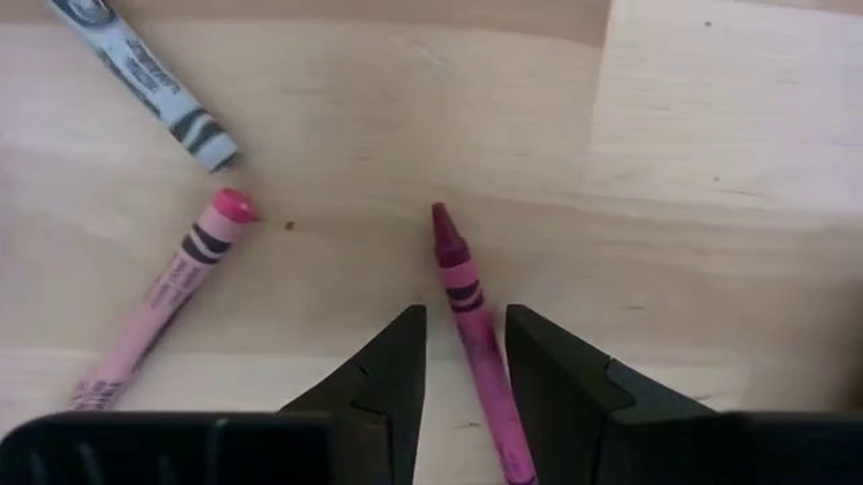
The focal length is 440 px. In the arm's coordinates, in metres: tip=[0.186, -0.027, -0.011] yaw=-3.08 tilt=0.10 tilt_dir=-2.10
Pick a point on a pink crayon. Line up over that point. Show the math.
Pink crayon: pixel (161, 303)
Going straight down, the gripper lands at: (470, 319)
Gap right in the picture ≈ -0.072 m
Gap up in the picture ≈ 0.007 m
Picture right, in the arm's axes = (cos(yaw), sin(yaw)) = (cos(-3.08), sin(-3.08)) = (-0.998, -0.062)
Picture up, in the arm's axes = (-sin(yaw), cos(yaw)) = (0.062, -0.998)
Move = gap right · picture right + gap up · picture up = -0.072 · (-0.998, -0.062) + 0.007 · (0.062, -0.998) = (0.072, -0.003) m
New position = tip + move = (0.186, -0.027) + (0.072, -0.003) = (0.258, -0.030) m
Length of the move = √(0.072² + (-0.003)²) = 0.072 m
Lined up already (within 0.02 m)? 0.072 ≥ 0.02, so no
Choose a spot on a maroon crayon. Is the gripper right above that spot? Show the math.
Maroon crayon: pixel (452, 263)
Going straight down, the gripper lands at: (470, 319)
Gap right in the picture ≈ -0.005 m
Gap up in the picture ≈ 0.016 m
Picture right, in the arm's axes = (cos(yaw), sin(yaw)) = (cos(-3.08), sin(-3.08)) = (-0.998, -0.062)
Picture up, in the arm's axes = (-sin(yaw), cos(yaw)) = (0.062, -0.998)
Move = gap right · picture right + gap up · picture up = -0.005 · (-0.998, -0.062) + 0.016 · (0.062, -0.998) = (0.006, -0.016) m
New position = tip + move = (0.186, -0.027) + (0.006, -0.016) = (0.192, -0.043) m
Length of the move = √(0.006² + (-0.016)²) = 0.017 m
Lined up (within 0.02 m)? 0.017 < 0.02, so yes
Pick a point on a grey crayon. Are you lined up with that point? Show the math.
Grey crayon: pixel (149, 81)
Going straight down, the gripper lands at: (470, 319)
Gap right in the picture ≈ -0.066 m
Gap up in the picture ≈ 0.055 m
Picture right, in the arm's axes = (cos(yaw), sin(yaw)) = (cos(-3.08), sin(-3.08)) = (-0.998, -0.062)
Picture up, in the arm's axes = (-sin(yaw), cos(yaw)) = (0.062, -0.998)
Move = gap right · picture right + gap up · picture up = -0.066 · (-0.998, -0.062) + 0.055 · (0.062, -0.998) = (0.069, -0.051) m
New position = tip + move = (0.186, -0.027) + (0.069, -0.051) = (0.255, -0.078) m
Length of the move = √(0.069² + (-0.051)²) = 0.086 m
Lined up (within 0.02 m)? 0.086 ≥ 0.02, so no
